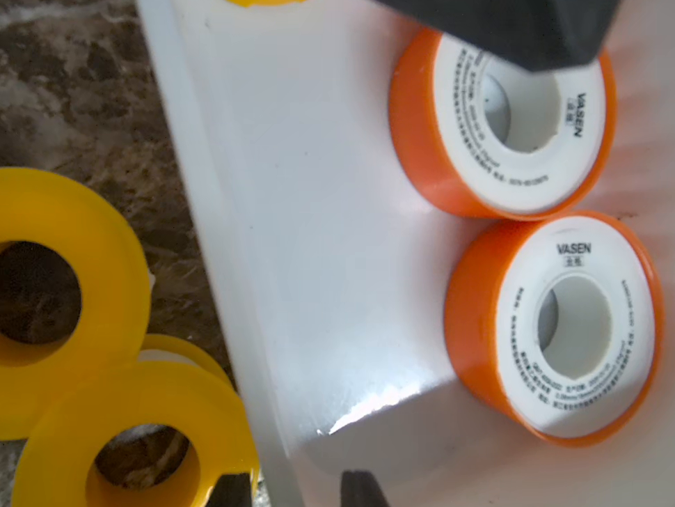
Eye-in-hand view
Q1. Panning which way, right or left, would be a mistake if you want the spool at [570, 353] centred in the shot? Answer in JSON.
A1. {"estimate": "left"}

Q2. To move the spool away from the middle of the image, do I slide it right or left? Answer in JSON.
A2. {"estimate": "right"}

